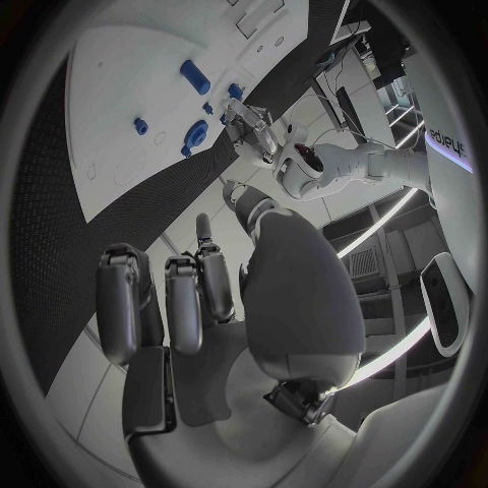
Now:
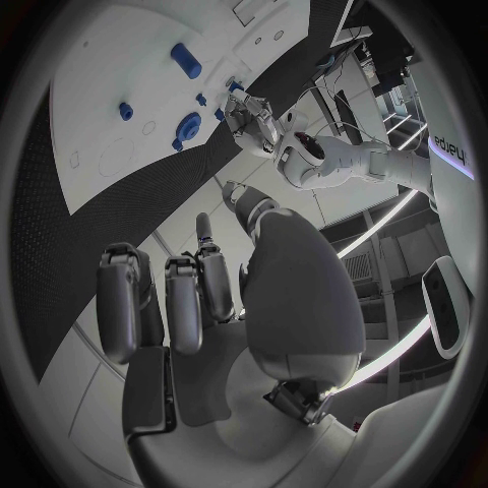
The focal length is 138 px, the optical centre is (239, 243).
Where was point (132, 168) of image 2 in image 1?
[144, 175]
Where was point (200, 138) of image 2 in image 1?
[207, 143]
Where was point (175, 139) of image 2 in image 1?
[183, 146]
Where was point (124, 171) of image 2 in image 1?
[137, 179]
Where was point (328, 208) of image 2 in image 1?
[333, 204]
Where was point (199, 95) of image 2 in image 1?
[206, 104]
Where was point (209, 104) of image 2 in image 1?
[215, 111]
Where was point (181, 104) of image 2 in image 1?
[189, 113]
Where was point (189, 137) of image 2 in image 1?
[197, 144]
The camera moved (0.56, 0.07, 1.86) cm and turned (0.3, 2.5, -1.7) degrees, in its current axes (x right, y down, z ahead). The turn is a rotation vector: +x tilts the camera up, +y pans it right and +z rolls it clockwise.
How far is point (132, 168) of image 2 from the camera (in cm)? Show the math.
In image 1: (144, 175)
Lens distortion: too large to triangulate
Depth by eye ≈ 20.2 cm
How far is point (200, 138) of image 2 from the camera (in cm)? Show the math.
In image 1: (207, 143)
Lens distortion: too large to triangulate
Depth by eye ≈ 35.8 cm
